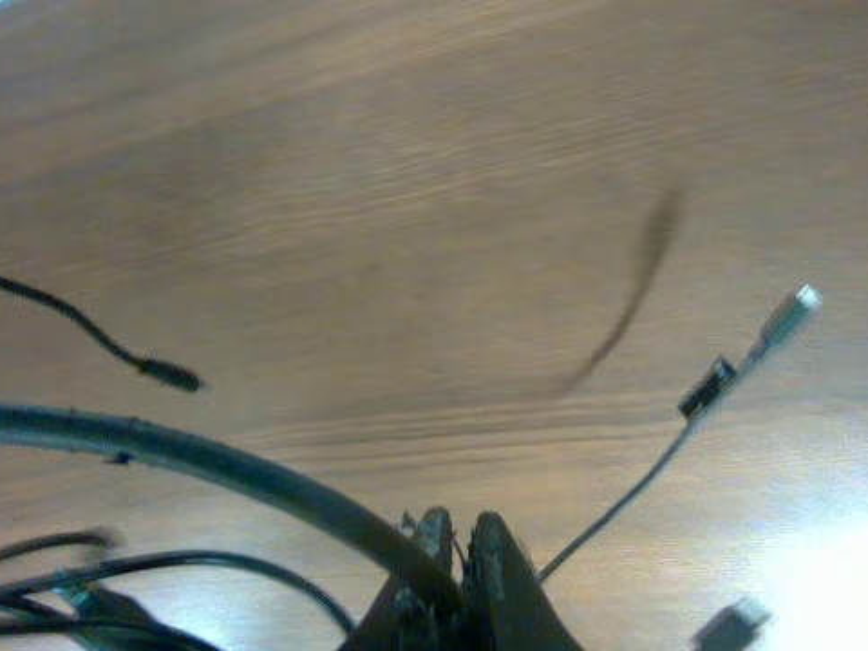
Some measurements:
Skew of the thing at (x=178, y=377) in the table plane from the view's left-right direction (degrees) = 19 degrees
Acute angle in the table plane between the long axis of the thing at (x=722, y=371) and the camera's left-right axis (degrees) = 51 degrees
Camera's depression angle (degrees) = 73 degrees
